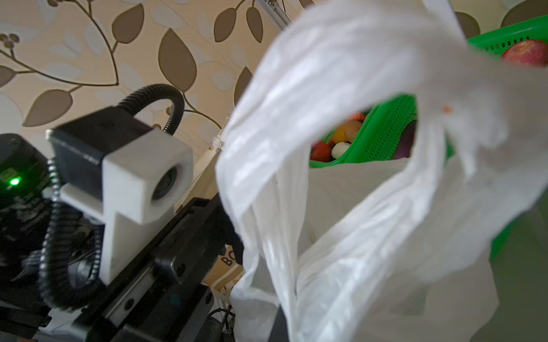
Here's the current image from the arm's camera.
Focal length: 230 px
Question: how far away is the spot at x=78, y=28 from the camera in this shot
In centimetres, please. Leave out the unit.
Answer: 59.4

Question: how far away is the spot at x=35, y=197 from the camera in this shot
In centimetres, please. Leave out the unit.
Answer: 15.0

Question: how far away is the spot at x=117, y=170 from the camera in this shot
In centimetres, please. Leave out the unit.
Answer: 9.3

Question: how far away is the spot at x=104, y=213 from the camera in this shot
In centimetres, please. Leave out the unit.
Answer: 10.8

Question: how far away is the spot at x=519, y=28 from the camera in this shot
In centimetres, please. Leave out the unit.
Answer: 29.7

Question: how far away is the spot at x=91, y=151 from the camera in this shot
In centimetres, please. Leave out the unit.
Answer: 9.2

